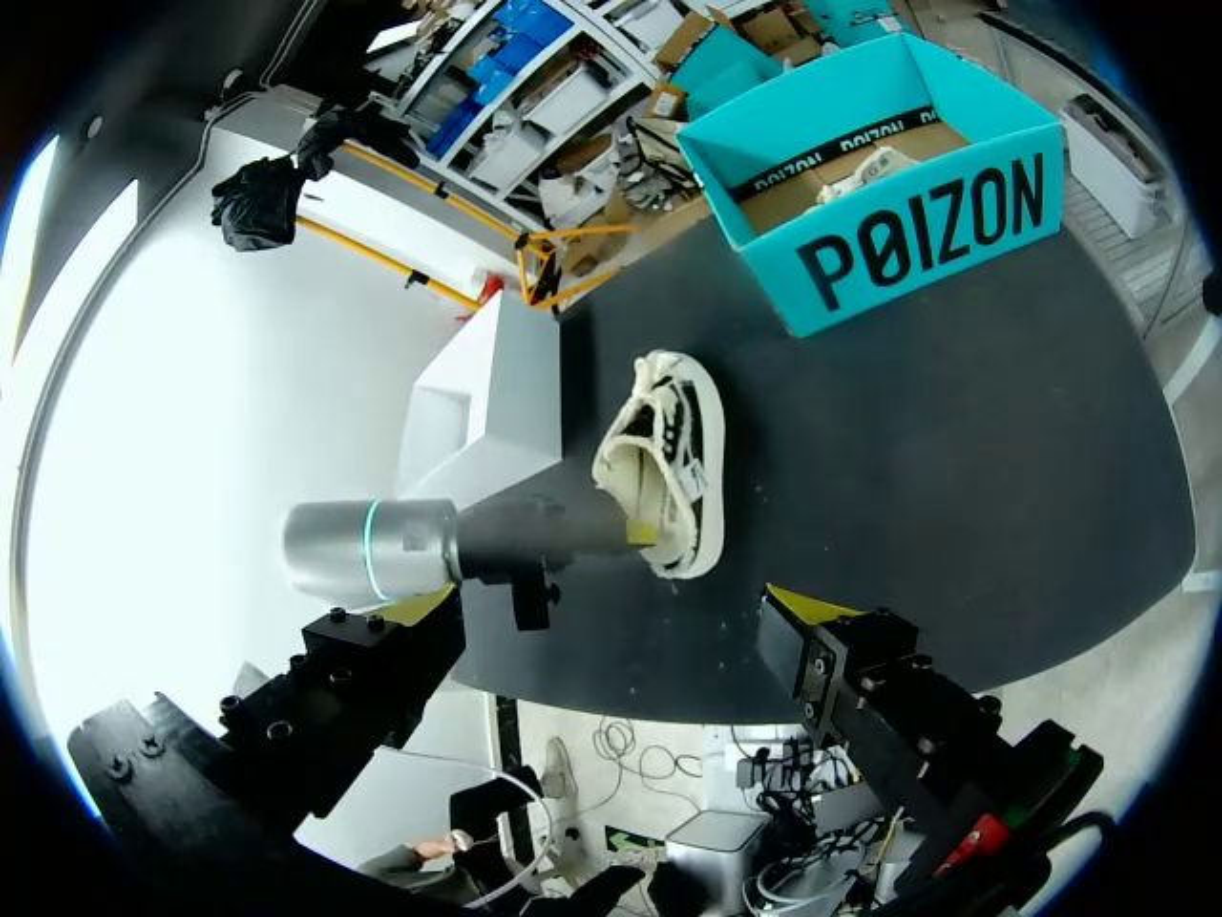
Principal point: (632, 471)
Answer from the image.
Q: pos of the teal shoebox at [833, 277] relative to cam, x right, y up, z backward, in meters
A: (0.206, 0.166, -0.312)
Q: Identify the sneaker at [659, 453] and give its position relative to the camera as x, y, z in meters, using the axes x right, y up, z backward.
A: (0.043, 0.001, -0.376)
Q: What is the position of the shoe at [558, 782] expressed in the camera frame? Axes: x right, y up, z backward. Answer in meters.
A: (-0.245, -1.446, -1.336)
